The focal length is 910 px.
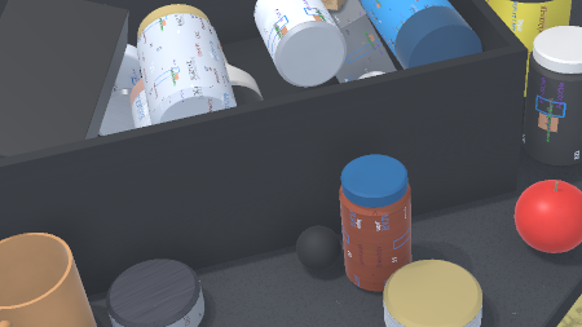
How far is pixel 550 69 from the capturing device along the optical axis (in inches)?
34.54

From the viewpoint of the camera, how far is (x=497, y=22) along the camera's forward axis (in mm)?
857

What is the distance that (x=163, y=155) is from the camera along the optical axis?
790 millimetres

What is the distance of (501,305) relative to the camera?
81.1cm

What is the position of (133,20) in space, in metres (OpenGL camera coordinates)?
(-0.196, 0.179, -1.136)

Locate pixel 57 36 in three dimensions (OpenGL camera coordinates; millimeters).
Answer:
(-244, 133, -954)

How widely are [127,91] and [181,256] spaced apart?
0.23 metres

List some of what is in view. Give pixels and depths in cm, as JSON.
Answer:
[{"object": "can", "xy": [299, 34], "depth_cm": 88.9}, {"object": "mug", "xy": [39, 325], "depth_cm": 75.2}]

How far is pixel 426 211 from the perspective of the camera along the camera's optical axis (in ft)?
2.99

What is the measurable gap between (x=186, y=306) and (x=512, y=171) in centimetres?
35.1

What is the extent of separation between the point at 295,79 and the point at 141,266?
242 mm

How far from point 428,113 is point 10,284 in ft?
1.34

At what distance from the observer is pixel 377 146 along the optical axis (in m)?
0.84

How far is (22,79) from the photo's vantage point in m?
0.91

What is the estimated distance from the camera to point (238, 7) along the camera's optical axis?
116.1 centimetres
